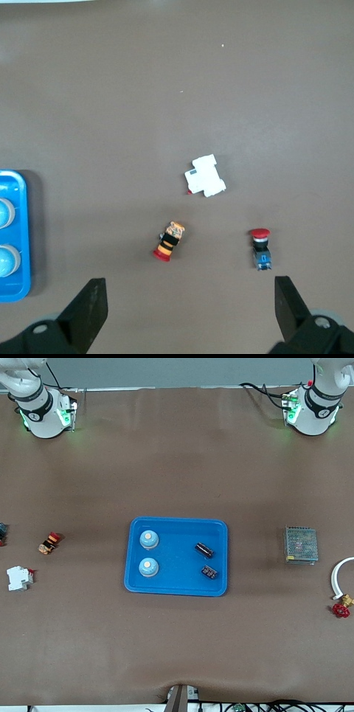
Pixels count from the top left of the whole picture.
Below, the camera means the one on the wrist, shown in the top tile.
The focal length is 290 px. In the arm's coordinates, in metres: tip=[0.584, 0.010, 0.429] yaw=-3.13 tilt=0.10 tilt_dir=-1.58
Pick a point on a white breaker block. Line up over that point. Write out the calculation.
White breaker block: at (207, 175)
Where the gripper would land: (202, 203)
Offset right in the picture ≈ 0.011 m
Offset up in the picture ≈ 0.058 m
Picture right, in the arm's axes = (cos(yaw), sin(yaw)) = (cos(-3.13), sin(-3.13)) = (-1.000, -0.012)
Picture up, in the arm's axes = (-sin(yaw), cos(yaw)) = (0.012, -1.000)
Move = offset right × picture right + offset up × picture up = 0.011 × (-1.000, -0.012) + 0.058 × (0.012, -1.000) = (-0.010, -0.058) m
Goal = tip + move = (0.584, 0.010) + (-0.010, -0.058) = (0.574, -0.048) m
Length of the move = √((-0.010)² + (-0.058)²) = 0.059 m
Lined up already (within 0.02 m)? 0.059 ≥ 0.02, so no
